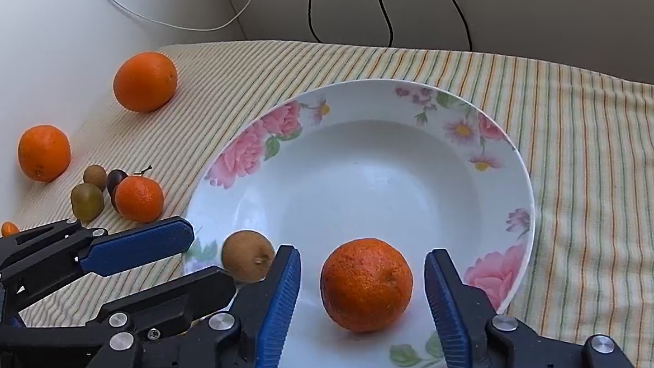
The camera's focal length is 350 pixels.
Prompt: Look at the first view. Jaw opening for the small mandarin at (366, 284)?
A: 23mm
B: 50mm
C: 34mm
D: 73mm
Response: C: 34mm

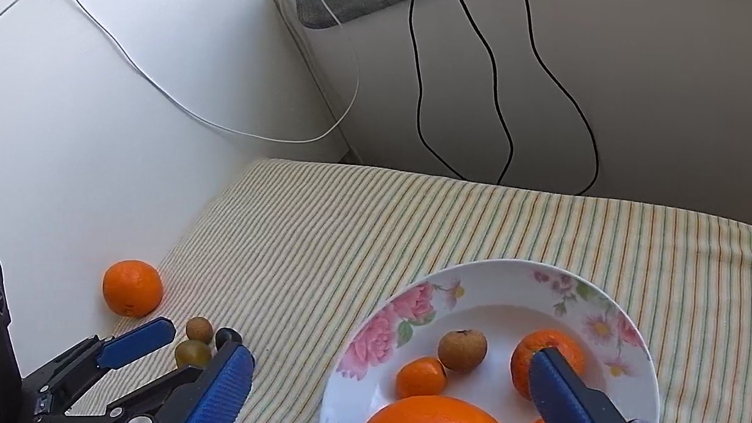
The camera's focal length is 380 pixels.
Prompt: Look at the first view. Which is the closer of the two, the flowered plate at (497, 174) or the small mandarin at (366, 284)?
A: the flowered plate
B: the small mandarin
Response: B: the small mandarin

